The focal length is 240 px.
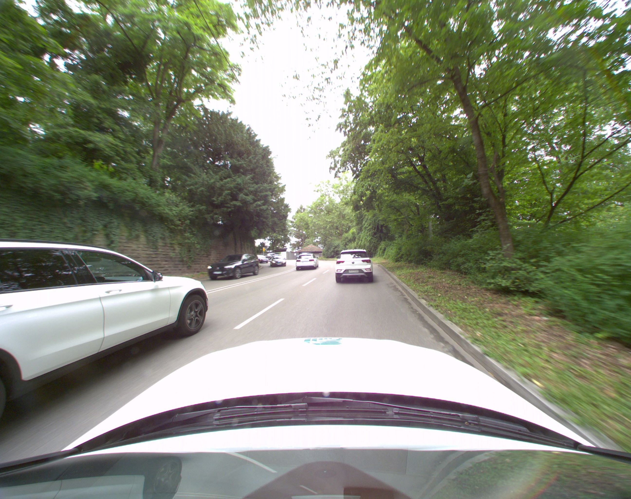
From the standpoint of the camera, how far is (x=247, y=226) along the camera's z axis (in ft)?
74.4

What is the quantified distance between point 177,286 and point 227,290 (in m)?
5.96

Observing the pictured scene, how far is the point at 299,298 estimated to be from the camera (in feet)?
24.6

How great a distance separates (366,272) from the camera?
33.5 feet

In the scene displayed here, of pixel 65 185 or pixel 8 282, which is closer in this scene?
pixel 8 282

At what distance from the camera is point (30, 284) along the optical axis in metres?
2.18

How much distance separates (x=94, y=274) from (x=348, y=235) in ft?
122

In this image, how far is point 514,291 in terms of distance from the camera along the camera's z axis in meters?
5.68

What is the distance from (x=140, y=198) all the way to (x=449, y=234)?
1547 centimetres

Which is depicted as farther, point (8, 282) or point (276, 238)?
point (276, 238)

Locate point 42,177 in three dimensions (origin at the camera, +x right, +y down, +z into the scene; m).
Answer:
(-10.18, -2.55, 8.65)

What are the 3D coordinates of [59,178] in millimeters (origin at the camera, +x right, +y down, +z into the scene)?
(-9799, -2576, 8869)

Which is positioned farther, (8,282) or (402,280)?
(402,280)

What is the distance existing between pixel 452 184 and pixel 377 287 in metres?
5.30

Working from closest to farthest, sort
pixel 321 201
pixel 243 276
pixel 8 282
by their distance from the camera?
pixel 8 282 < pixel 243 276 < pixel 321 201

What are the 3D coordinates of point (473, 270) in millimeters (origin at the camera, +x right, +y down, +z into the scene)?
(5113, 740, 7855)

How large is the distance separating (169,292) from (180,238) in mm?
13652

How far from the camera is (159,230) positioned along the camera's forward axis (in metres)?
13.9

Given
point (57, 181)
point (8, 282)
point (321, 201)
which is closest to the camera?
point (8, 282)

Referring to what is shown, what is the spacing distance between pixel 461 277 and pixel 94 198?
1554 centimetres

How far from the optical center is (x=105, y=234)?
10955 millimetres

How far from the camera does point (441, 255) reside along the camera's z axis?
12.2 meters

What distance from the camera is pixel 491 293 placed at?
5912 mm
